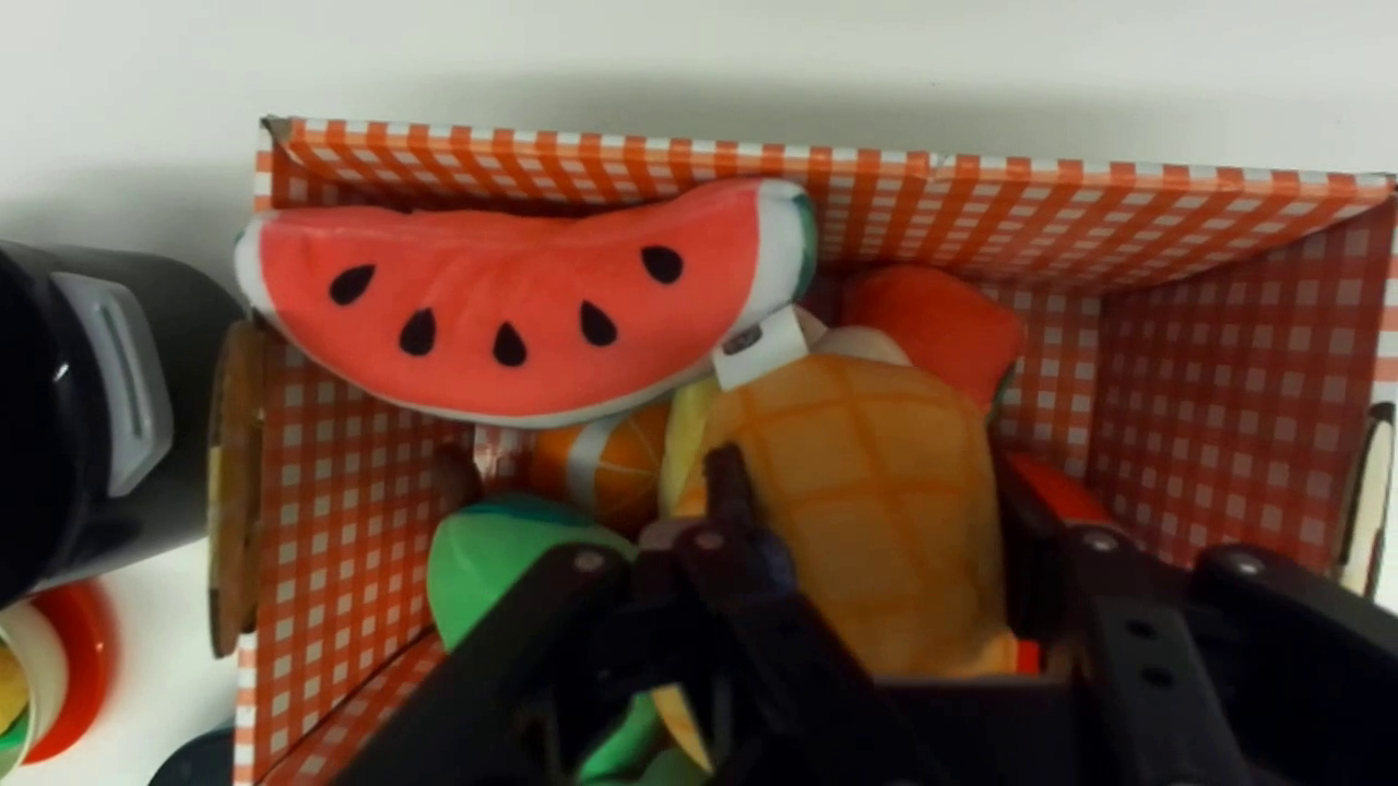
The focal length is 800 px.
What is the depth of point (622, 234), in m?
0.185
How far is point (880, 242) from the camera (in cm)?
22.5
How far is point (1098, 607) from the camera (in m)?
0.099
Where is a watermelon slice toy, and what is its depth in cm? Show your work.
Position in the image: (507, 320)
Edge pixels: (277, 327), (800, 292)
Size in the image = √((800 - 277)² + (327 - 292)²) = 524 px
Real size ≈ 12.3 cm
Distance = focal length × real size / size in the image = 800 × 12.3 / 524 = 18.8 cm
